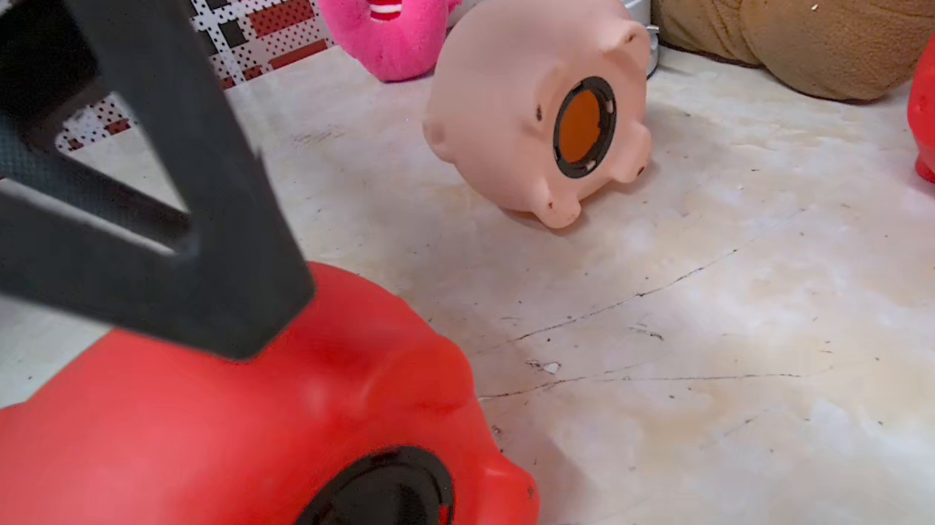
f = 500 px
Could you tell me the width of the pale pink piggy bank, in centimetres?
My estimate is 11.1 cm.
